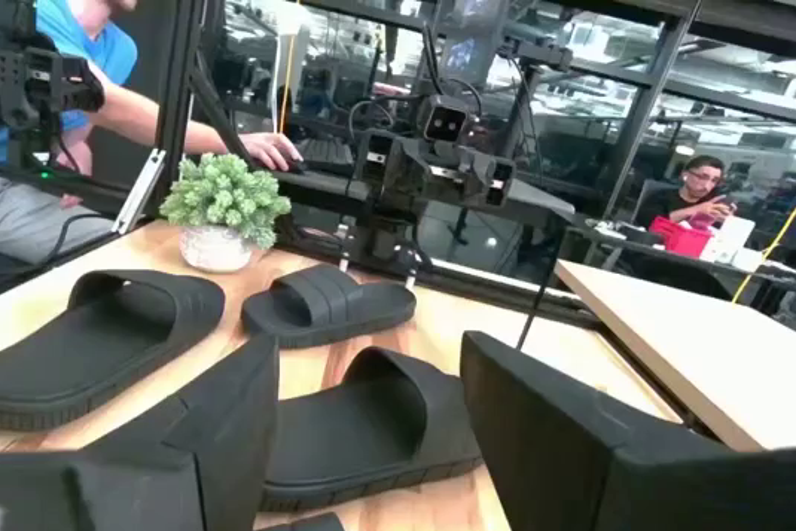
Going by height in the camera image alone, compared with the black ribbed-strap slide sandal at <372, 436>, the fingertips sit higher.
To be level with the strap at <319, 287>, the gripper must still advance 38.4 centimetres.
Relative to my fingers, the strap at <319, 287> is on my left.
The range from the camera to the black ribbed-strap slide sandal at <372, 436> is 35.2 centimetres.
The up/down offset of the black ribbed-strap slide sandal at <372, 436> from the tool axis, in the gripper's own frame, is 18.3 centimetres down.
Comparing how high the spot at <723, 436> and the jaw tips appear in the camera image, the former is lower.
